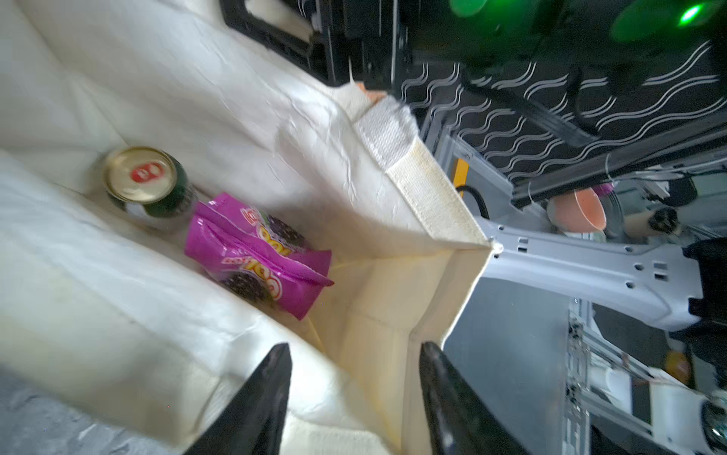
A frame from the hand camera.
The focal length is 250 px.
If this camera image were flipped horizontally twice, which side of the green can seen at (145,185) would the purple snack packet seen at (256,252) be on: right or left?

right

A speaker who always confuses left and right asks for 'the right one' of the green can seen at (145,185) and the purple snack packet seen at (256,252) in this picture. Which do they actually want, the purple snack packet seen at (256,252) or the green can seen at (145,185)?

the green can

